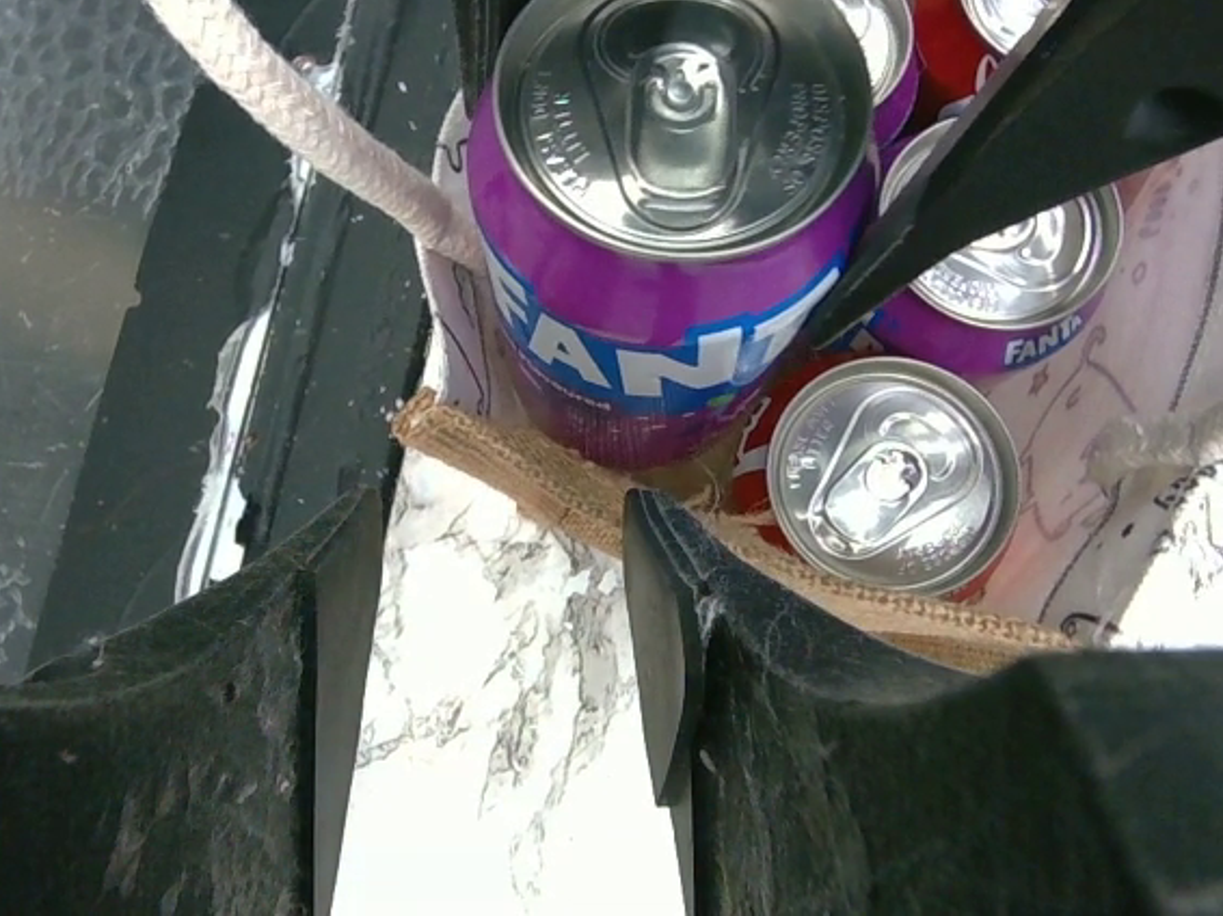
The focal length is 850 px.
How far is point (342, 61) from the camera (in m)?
0.358
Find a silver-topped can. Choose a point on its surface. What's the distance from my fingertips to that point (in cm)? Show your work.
Where the fingertips would meet: pixel (503, 506), depth ≈ 14.9 cm
Silver-topped can: pixel (895, 489), depth ≈ 18.5 cm
Ahead = object depth - fingertip depth = 18.5 - 14.9 = 3.6 cm
Right of the fingertips ≈ 8.4 cm
Down from the fingertips ≈ 0.1 cm
Straight-line distance = sqrt(ahead^2 + right^2 + down^2) = sqrt(3.6^2 + 8.4^2 + 0.1^2) = 9.1 cm
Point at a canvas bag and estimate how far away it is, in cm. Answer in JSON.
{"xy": [1116, 560], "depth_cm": 15.2}
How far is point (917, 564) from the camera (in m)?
0.182
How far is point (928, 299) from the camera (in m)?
0.194
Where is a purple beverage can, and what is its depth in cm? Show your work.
Location: (670, 176)
Edges: (485, 239), (864, 155)
Size in the image = sqrt((864 - 485)^2 + (239 - 155)^2) = 388 px
True size ≈ 5.6 cm
Depth = focal length * true size / size in the image = 850 * 5.6 / 388 = 12.3 cm
